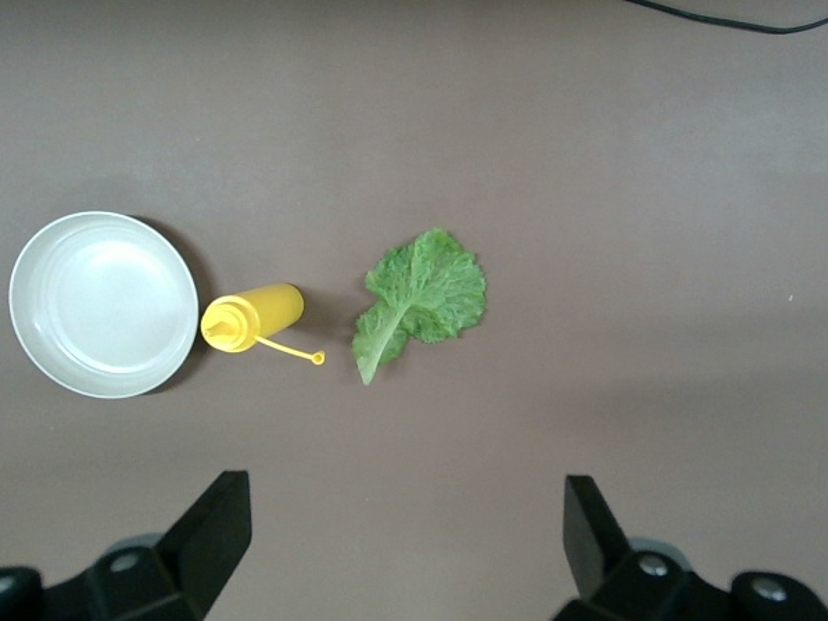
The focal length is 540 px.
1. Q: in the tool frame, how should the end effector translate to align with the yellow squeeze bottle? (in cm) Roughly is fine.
15 centimeters to the left, 1 centimeter up.
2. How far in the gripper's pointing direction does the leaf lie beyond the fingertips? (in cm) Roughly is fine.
40 centimeters.
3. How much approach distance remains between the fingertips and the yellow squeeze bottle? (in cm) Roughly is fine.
27 centimeters.
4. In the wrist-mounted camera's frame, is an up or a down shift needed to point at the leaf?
Up.
